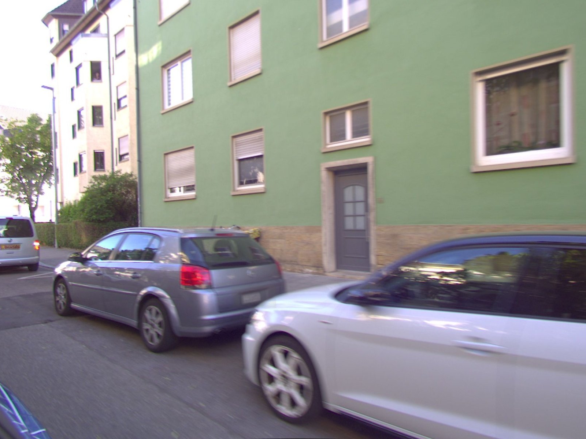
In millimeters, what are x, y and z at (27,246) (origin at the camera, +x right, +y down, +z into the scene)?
(-8419, 843, 11706)

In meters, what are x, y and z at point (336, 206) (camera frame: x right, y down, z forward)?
(0.96, -0.28, 8.12)

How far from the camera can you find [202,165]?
11.1m

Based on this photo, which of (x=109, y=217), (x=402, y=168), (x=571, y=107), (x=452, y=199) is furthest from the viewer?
(x=109, y=217)

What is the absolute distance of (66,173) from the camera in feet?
93.2

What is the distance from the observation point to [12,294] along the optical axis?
794cm

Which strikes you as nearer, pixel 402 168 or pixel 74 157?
pixel 402 168

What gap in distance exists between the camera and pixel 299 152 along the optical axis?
8508 mm

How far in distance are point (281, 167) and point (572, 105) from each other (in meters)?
5.70

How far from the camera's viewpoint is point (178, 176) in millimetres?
12262

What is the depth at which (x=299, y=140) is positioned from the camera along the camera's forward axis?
334 inches

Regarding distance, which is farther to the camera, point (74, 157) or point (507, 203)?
point (74, 157)

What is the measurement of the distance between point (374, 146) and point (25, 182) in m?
34.3

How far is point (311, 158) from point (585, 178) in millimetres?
4955

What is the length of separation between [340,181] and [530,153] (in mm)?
3627

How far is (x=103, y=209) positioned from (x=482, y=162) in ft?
50.1

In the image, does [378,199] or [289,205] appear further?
[289,205]

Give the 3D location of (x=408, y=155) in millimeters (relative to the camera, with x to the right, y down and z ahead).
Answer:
(2144, -1154, 6726)

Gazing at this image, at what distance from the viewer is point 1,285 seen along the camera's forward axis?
9.19 meters

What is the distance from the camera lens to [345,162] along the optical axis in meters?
7.65

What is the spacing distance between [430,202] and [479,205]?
2.65 ft

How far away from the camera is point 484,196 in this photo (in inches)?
233

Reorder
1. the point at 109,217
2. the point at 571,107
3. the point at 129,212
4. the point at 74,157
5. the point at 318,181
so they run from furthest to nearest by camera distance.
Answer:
1. the point at 74,157
2. the point at 129,212
3. the point at 109,217
4. the point at 318,181
5. the point at 571,107
